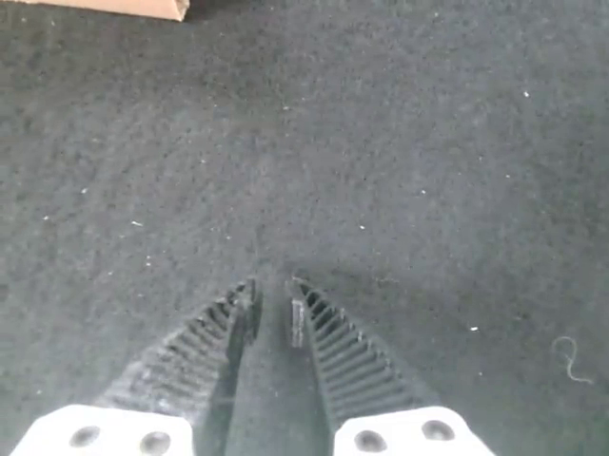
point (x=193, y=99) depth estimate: 6 inches.
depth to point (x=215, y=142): 6 inches.
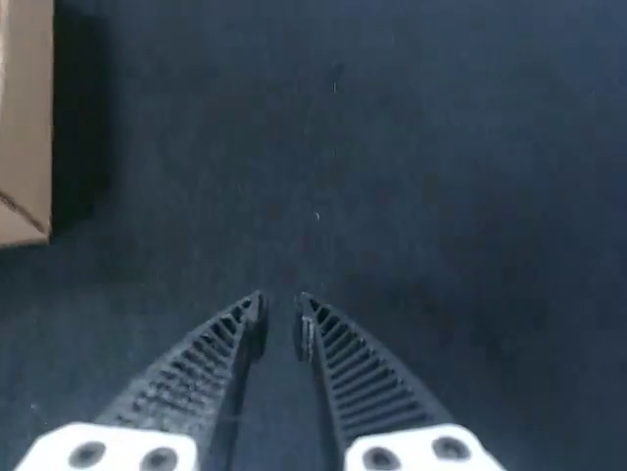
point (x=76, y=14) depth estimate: 10 inches.
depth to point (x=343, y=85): 9 inches.
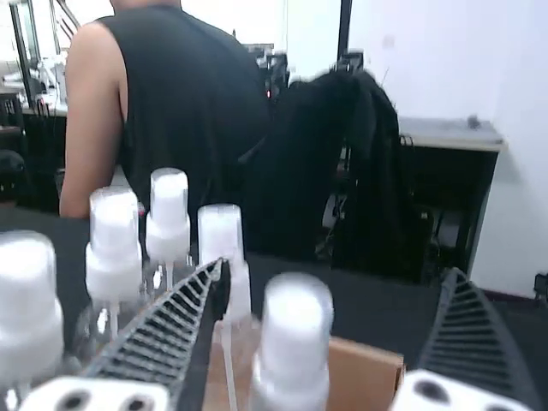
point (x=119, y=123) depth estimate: 22 inches.
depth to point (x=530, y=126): 53 inches.
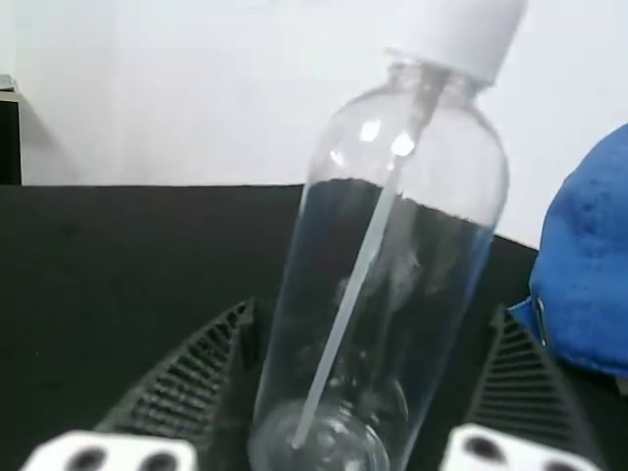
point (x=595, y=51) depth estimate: 13 inches.
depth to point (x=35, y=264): 8 inches.
